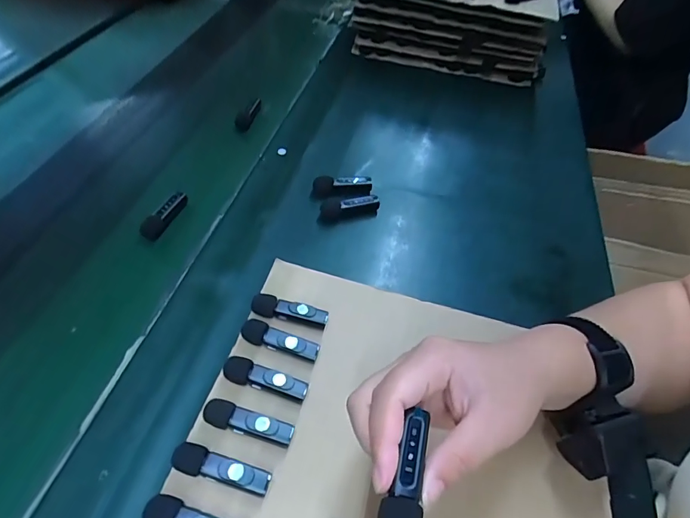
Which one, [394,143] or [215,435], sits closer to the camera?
[215,435]

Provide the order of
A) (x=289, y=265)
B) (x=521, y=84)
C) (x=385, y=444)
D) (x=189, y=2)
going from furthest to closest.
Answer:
(x=189, y=2), (x=521, y=84), (x=289, y=265), (x=385, y=444)

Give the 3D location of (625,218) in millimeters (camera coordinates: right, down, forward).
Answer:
(486, -71, 738)

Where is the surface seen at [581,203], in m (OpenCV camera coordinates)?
(0.292, -0.069, 0.526)

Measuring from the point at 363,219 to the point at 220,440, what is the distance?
10.43 inches

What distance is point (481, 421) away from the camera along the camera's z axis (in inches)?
8.74

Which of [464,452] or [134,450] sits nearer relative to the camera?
[464,452]

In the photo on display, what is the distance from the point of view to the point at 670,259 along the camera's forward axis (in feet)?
2.437

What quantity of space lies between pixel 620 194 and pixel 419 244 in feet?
1.572

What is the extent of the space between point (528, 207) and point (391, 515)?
422 mm

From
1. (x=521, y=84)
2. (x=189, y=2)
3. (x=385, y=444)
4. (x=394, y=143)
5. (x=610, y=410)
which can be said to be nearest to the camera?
(x=385, y=444)

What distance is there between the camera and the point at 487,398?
0.750 feet

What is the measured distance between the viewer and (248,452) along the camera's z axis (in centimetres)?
29.6

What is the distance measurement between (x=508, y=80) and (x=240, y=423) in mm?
631

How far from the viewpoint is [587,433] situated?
27.8cm

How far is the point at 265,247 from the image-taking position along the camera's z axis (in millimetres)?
426

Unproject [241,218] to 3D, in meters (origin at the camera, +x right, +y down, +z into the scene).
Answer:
(-0.110, -0.043, 0.453)

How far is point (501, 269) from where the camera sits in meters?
0.440

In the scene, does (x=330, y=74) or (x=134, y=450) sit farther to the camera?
(x=330, y=74)

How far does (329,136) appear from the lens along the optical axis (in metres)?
0.567

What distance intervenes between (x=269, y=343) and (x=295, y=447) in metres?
0.082

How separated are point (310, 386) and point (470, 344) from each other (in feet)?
0.440

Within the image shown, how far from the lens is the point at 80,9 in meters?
0.865
